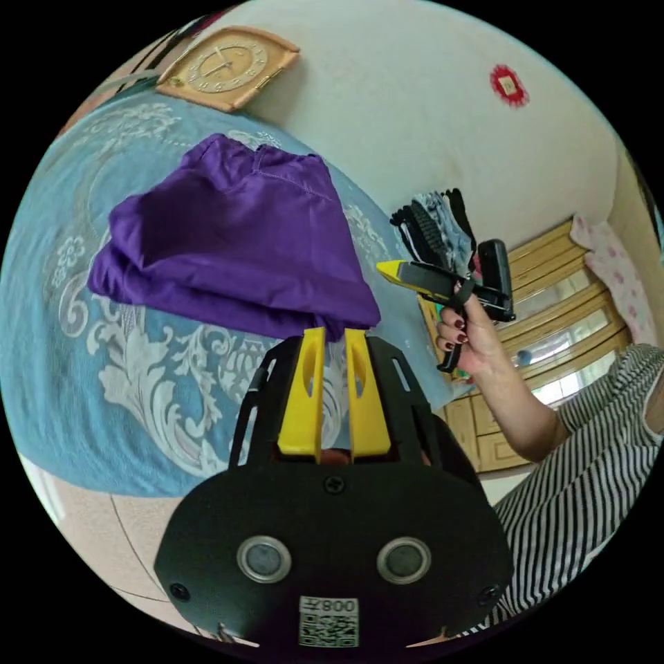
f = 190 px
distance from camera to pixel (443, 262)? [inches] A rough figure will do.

32

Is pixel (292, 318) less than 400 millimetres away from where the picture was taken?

yes

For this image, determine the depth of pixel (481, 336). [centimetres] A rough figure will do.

20

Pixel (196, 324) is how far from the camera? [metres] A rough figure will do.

0.16

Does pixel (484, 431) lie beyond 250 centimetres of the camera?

no

